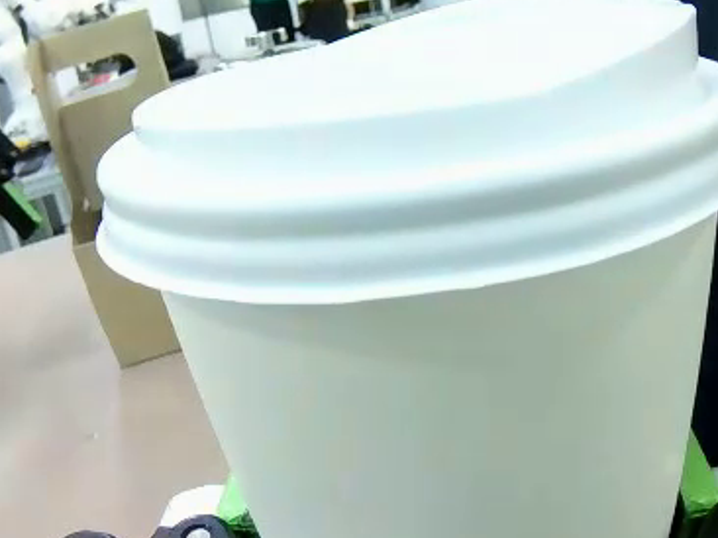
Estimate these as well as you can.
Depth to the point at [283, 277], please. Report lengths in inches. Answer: 2.6in
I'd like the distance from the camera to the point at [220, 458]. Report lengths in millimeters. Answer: 358mm
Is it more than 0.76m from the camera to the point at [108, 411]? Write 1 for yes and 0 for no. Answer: 0
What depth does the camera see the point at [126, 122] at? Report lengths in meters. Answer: 0.489m
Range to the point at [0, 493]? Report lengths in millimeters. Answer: 359mm
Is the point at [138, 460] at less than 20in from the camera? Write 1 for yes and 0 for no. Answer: 1
